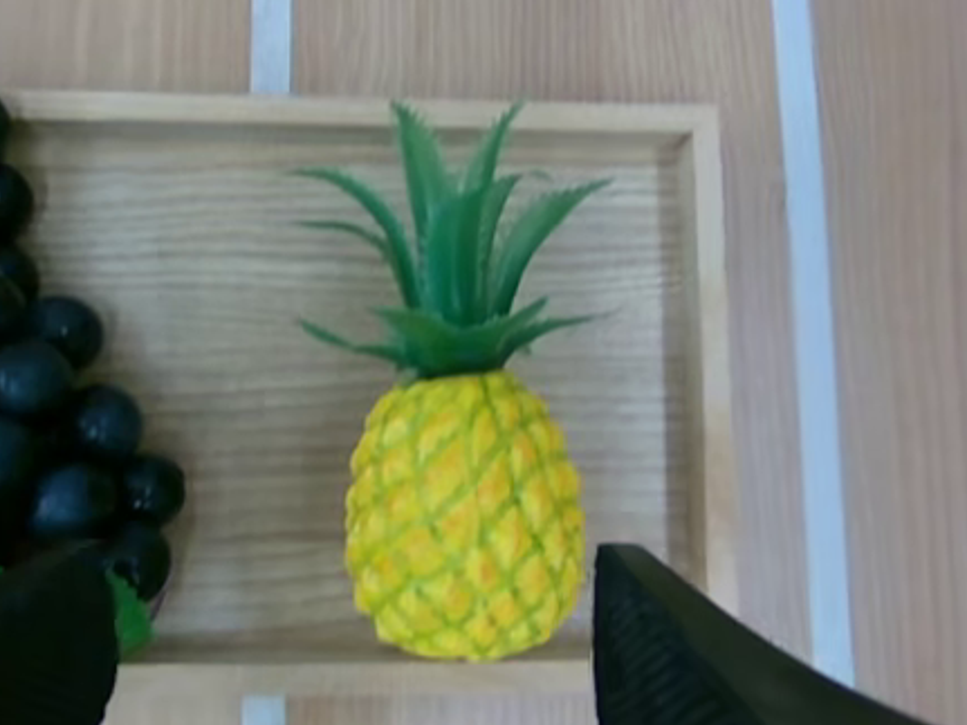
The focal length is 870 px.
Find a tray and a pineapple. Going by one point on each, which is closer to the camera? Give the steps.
Tray: at (169, 198), depth ≈ 25.1 cm
Pineapple: at (463, 499), depth ≈ 18.7 cm
Comparison: 18.7 < 25.1
Closer: pineapple
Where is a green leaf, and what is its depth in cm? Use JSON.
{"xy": [548, 209], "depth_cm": 20.3}
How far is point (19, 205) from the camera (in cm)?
23.4
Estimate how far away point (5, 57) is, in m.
0.263
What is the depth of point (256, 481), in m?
0.244
